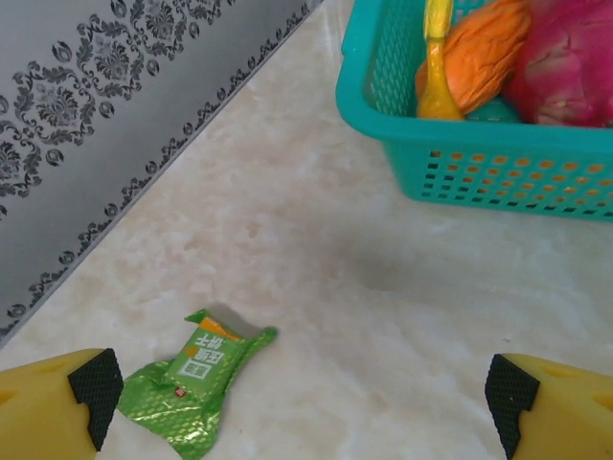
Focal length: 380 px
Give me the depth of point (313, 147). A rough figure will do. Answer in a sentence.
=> Point (313, 147) appears at a camera distance of 32 centimetres.
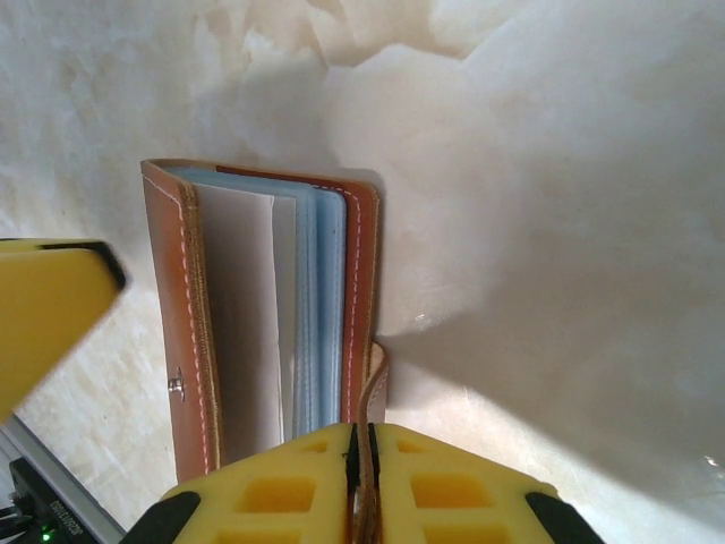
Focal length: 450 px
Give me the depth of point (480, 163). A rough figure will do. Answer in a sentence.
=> Point (480, 163) appears at a camera distance of 9 centimetres.
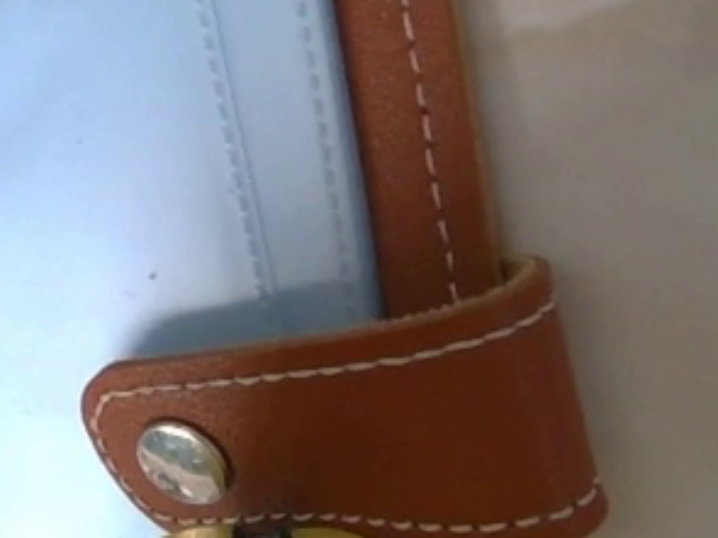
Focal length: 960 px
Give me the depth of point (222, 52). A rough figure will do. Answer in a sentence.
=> Point (222, 52) appears at a camera distance of 8 centimetres.
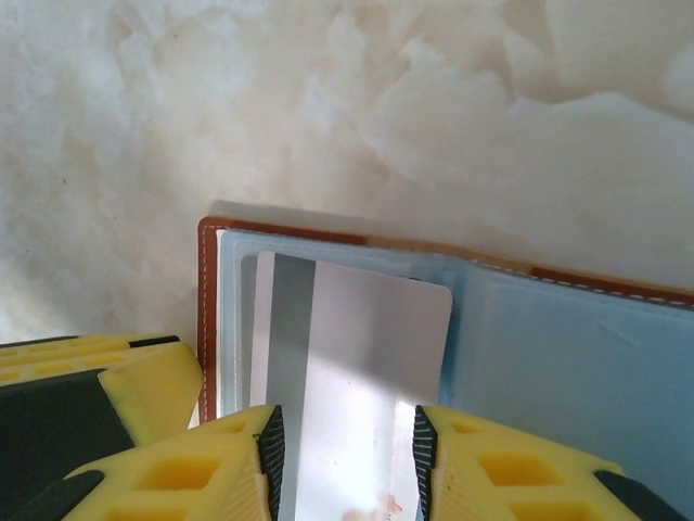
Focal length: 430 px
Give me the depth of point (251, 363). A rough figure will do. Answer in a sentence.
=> Point (251, 363) appears at a camera distance of 14 centimetres.
